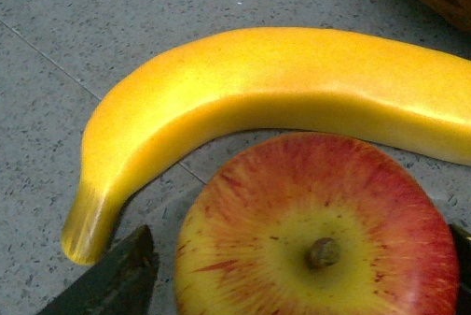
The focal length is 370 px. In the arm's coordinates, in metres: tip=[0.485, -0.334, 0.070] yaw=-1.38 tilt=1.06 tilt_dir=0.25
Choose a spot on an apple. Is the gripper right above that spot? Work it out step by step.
Apple: at (317, 259)
Where the gripper would land: (290, 230)
Error right in the picture ≈ 0.005 m
Error up in the picture ≈ -0.013 m
Picture right, in the arm's axes = (cos(yaw), sin(yaw)) = (cos(-1.38), sin(-1.38)) = (0.190, -0.982)
Picture up, in the arm's axes = (-sin(yaw), cos(yaw)) = (0.982, 0.190)
Move = error right × picture right + error up × picture up = 0.005 × (0.190, -0.982) + (-0.013) × (0.982, 0.190) = (-0.012, -0.007) m
New position = tip + move = (0.485, -0.334) + (-0.012, -0.007) = (0.473, -0.341) m
Length of the move = √((-0.012)² + (-0.007)²) = 0.014 m
Lined up (within 0.02 m)? 0.014 < 0.02, so yes
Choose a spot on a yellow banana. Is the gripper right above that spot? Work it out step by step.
Yellow banana: at (422, 100)
Where the gripper would land: (290, 230)
Error right in the picture ≈ 0.048 m
Error up in the picture ≈ 0.050 m
Picture right, in the arm's axes = (cos(yaw), sin(yaw)) = (cos(-1.38), sin(-1.38)) = (0.190, -0.982)
Picture up, in the arm's axes = (-sin(yaw), cos(yaw)) = (0.982, 0.190)
Move = error right × picture right + error up × picture up = 0.048 × (0.190, -0.982) + 0.050 × (0.982, 0.190) = (0.058, -0.038) m
New position = tip + move = (0.485, -0.334) + (0.058, -0.038) = (0.543, -0.372) m
Length of the move = √(0.058² + (-0.038)²) = 0.069 m
Lined up (within 0.02 m)? 0.069 ≥ 0.02, so no
